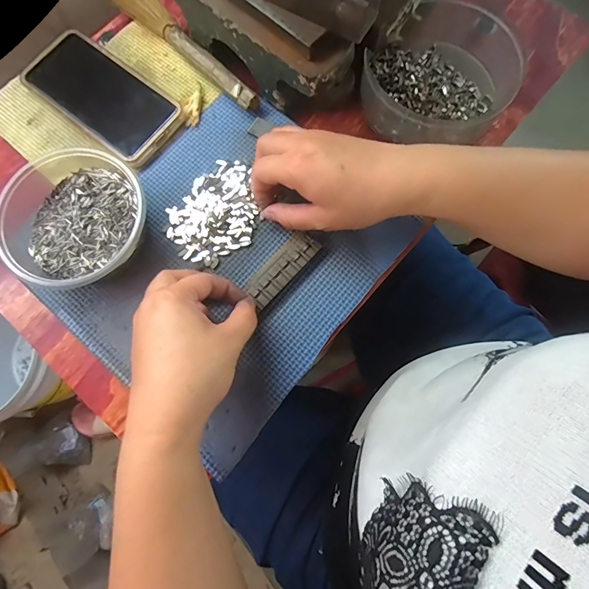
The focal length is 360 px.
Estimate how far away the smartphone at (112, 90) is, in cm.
34.2
